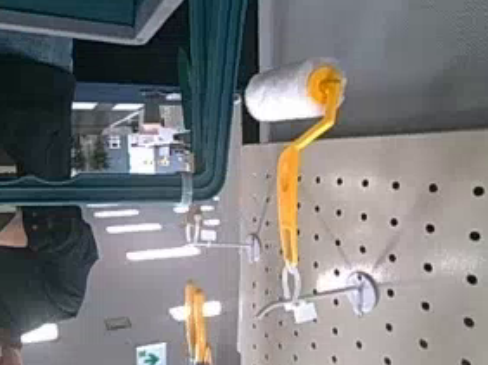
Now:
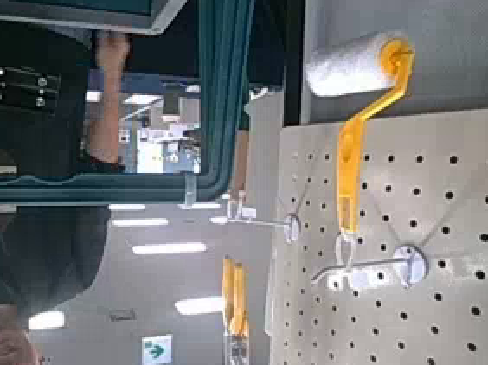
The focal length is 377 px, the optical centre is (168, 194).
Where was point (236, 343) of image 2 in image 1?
out of view
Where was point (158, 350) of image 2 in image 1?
[152, 359]
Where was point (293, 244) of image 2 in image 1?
[255, 265]
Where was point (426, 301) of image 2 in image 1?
[378, 331]
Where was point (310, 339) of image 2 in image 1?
[276, 364]
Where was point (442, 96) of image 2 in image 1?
[387, 115]
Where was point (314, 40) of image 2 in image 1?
[269, 59]
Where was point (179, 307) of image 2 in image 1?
[173, 314]
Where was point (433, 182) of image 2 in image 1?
[378, 208]
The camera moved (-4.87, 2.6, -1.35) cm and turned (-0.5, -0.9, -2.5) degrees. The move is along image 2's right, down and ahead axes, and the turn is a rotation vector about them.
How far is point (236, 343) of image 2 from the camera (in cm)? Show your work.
Match in image 1: out of view, so can't triangulate
Depth ≈ 47.5 cm
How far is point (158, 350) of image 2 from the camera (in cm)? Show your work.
Match in image 1: (152, 359)
Lens distortion: small
Without the rotation = (152, 359) rotated by (0.5, 0.9, 2.5) degrees = (151, 354)
Shift in x = 151 - 158 = -7 px, too small to triangulate
Depth ≈ 335.0 cm
